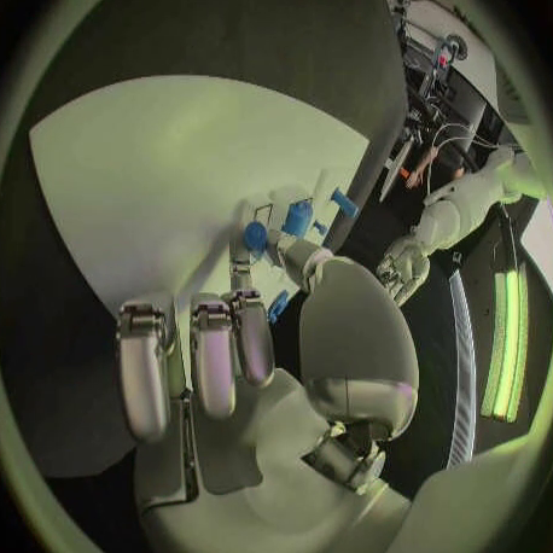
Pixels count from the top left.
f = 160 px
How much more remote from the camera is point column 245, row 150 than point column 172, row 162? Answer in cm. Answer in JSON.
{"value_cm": 2.9}
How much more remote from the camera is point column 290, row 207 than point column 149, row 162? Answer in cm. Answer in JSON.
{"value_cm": 8.1}
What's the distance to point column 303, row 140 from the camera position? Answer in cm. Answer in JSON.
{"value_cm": 12.4}
